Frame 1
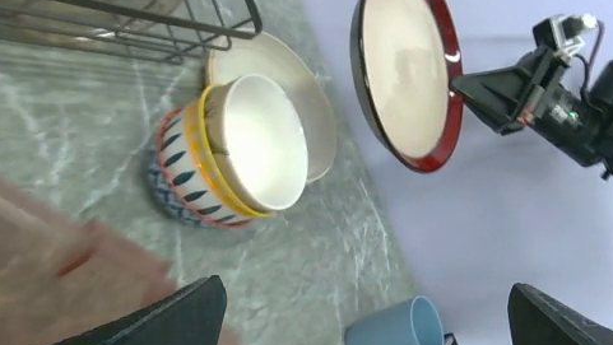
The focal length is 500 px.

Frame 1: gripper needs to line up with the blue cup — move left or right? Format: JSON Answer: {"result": "right"}
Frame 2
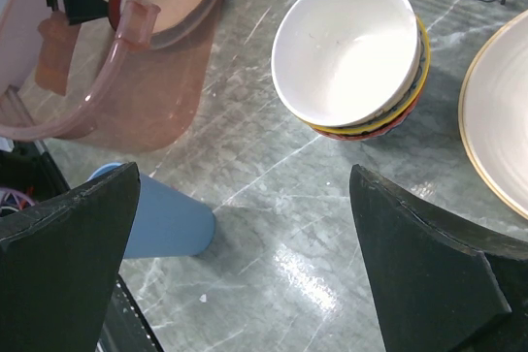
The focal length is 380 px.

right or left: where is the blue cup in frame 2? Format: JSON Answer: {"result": "left"}
